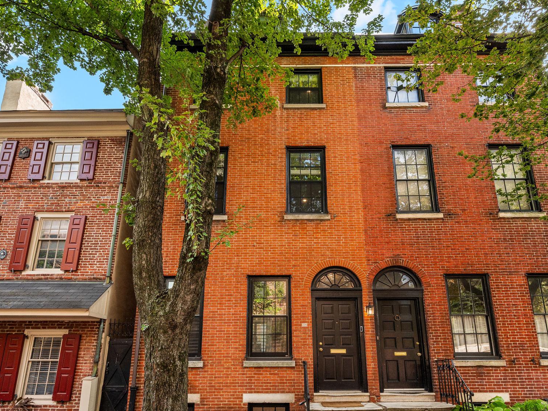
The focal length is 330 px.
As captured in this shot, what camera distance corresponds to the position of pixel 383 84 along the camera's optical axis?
9.97m

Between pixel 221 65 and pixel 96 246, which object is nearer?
pixel 221 65

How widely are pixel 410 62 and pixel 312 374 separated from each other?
369 inches

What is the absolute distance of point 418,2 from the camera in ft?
25.0

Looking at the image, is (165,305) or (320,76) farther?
(320,76)

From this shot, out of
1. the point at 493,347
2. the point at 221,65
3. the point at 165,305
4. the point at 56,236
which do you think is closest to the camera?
the point at 165,305

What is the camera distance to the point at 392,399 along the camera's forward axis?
763 cm

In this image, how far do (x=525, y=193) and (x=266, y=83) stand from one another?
25.1 feet

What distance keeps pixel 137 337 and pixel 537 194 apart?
36.3 feet

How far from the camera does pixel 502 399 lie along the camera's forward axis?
736 centimetres

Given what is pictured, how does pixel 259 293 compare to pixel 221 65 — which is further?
pixel 259 293

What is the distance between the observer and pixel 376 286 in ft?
28.0

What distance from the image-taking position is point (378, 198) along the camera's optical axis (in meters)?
9.02

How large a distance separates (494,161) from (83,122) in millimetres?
12109

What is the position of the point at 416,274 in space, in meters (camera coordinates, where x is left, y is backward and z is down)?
(-3.71, -8.50, 1.79)

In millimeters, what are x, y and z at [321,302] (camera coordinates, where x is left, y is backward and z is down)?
(-1247, -8516, 2518)

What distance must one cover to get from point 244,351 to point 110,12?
27.5 feet

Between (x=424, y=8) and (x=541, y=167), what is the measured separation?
5.59m

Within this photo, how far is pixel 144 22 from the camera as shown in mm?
6275

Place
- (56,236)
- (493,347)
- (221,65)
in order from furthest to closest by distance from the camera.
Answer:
1. (56,236)
2. (493,347)
3. (221,65)

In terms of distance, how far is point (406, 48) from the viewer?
33.0 feet

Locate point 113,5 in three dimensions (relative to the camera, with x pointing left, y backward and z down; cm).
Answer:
(349, -719, -435)

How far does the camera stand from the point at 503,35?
8.15 meters
